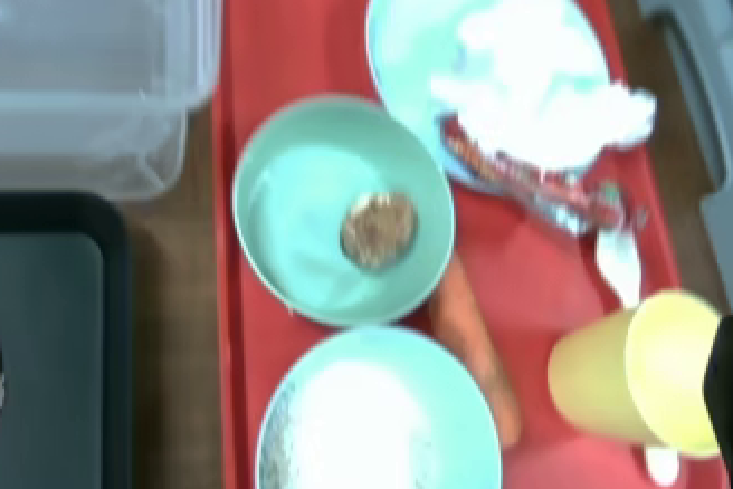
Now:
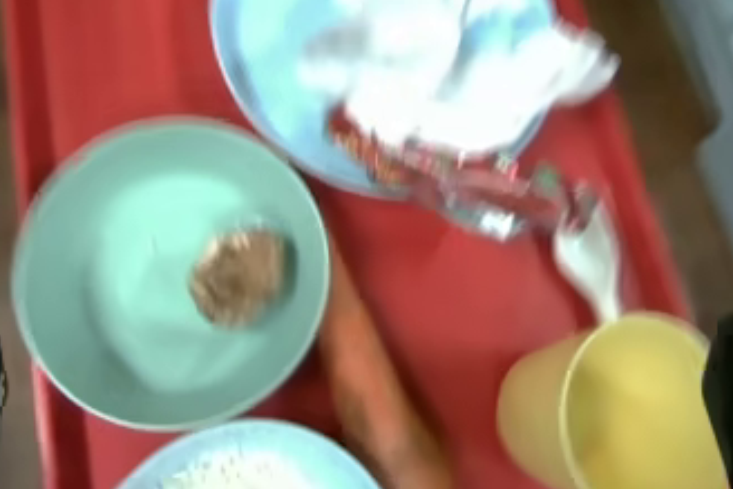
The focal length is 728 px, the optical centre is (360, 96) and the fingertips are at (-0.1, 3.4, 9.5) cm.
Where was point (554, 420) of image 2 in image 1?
[617, 362]
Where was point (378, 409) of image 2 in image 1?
[476, 345]
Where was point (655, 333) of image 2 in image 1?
[688, 307]
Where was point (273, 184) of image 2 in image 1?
[411, 160]
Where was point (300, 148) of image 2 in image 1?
[420, 143]
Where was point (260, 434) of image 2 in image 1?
[401, 340]
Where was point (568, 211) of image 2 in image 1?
[624, 218]
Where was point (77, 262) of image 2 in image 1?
[252, 197]
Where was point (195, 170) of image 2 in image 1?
[353, 140]
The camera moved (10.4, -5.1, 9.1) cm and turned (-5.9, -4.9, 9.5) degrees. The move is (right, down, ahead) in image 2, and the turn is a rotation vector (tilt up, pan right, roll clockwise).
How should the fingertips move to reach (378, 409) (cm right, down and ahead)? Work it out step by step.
Same point in image 1: (476, 345)
Lens distortion: small
Without the rotation = (476, 345) rotated by (5.9, 4.9, -9.5) degrees = (570, 241)
Disparity in x = 570 − 378 = 192 px
Pixels from centre = 570 − 360 = 210 px
Depth = (focal length × move right − pixels from centre × move ahead) ÷ disparity = (728 × 10.4 − 210 × 9.1) ÷ 192 = (7571.2 − 1911) ÷ 192 = 5660.2 ÷ 192 = 29.5 cm
Right of the camera = (x − centre x) × depth ÷ focal length = (378 − 360) × 29.5 ÷ 728 = 0.7 cm
Down from the camera = (y − centre y) × depth ÷ focal length = (409 − 96) × 29.5 ÷ 728 = 12.7 cm
From the fingertips = (right, down, depth) − fingertips = (0.7, 12.7, 29.5) − (-0.1, 3.4, 9.5) = (0.8, 9.3, 20.0) cm
Between the fingers? no
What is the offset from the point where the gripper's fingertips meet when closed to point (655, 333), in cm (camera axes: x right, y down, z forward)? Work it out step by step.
Same point in image 1: (688, 307)
Lens distortion: small
Without the rotation = (688, 307) rotated by (5.9, 4.9, -9.5) degrees = (783, 173)
Disparity in y = 173 − 333 = -160 px
Pixels from centre = 173 − 96 = 77 px
Depth = (focal length × move down − pixels from centre × move ahead) ÷ disparity = (728 × (-5.1) − 77 × 9.1) ÷ (-160) = (-3712.8 − 700.7) ÷ (-160) = -4413.5 ÷ (-160) = 27.6 cm
Right of the camera ≈ 11.3 cm
Down from the camera ≈ 9.1 cm
From the fingertips = (right, down, depth) − fingertips = (11.3, 9.1, 27.6) − (-0.1, 3.4, 9.5) = (11.4, 5.7, 18.1) cm
Between the fingers? no
